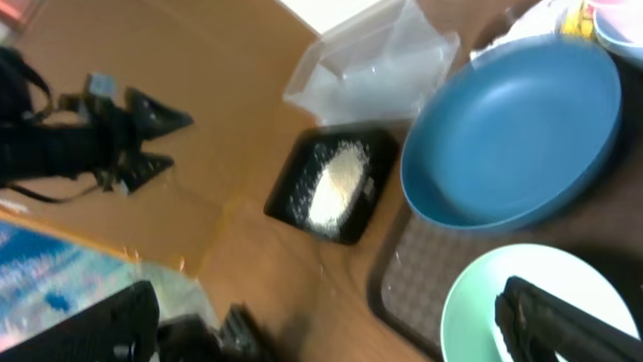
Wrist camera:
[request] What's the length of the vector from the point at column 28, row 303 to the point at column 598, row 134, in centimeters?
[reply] It comes to 112.2 centimeters.
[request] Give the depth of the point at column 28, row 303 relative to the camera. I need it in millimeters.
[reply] I'd say 824 millimeters.
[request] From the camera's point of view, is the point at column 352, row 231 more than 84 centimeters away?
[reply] no
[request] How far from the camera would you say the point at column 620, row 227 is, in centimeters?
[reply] It's 24.3 centimeters away.
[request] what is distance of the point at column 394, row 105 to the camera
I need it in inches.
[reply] I'd say 19.9 inches.
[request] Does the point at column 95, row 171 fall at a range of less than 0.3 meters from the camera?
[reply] no
